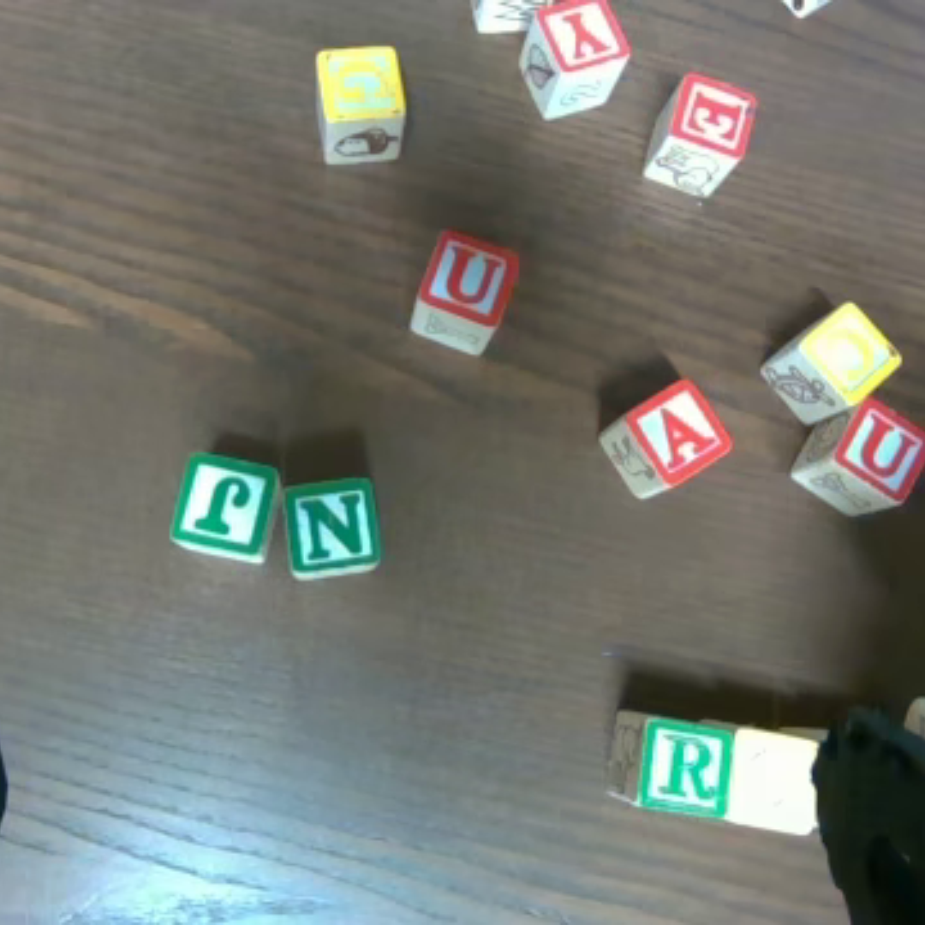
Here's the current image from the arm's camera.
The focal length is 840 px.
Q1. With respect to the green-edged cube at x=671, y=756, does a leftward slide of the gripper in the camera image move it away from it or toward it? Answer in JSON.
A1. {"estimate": "away from it"}

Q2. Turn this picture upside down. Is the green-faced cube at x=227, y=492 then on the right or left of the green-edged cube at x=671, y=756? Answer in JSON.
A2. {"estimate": "right"}

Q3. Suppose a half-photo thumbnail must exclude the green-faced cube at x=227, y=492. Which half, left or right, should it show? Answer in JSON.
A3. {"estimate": "right"}

